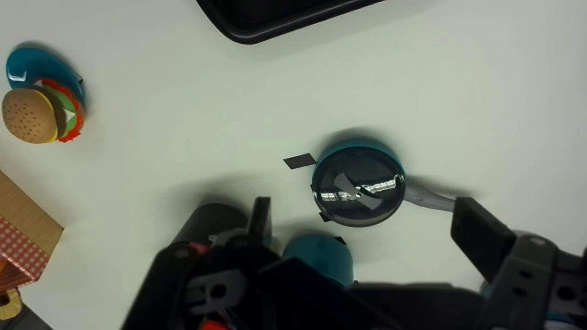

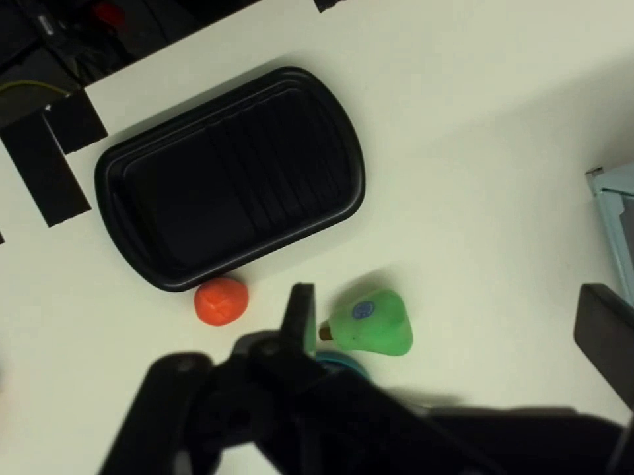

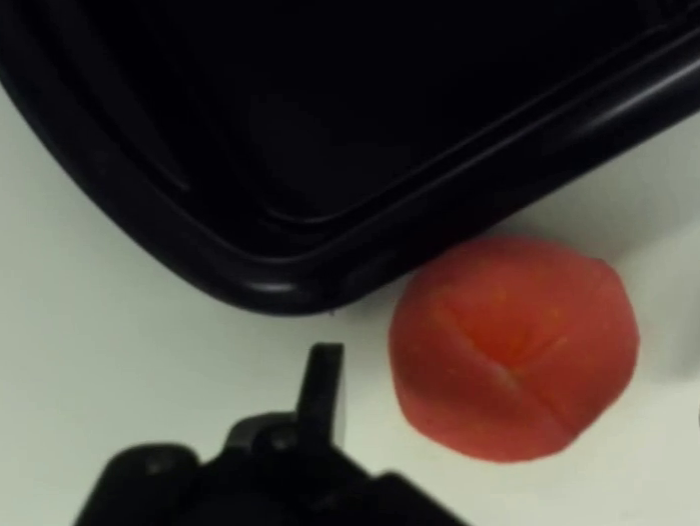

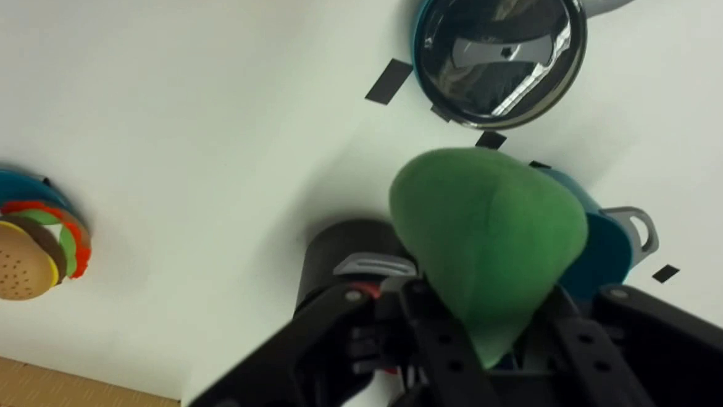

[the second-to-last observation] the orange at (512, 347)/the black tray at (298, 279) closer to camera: orange
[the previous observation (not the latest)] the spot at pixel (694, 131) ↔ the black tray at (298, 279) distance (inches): 3.8
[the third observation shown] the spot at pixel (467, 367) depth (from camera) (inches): 5.3
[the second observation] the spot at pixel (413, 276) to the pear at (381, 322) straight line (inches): 3.1
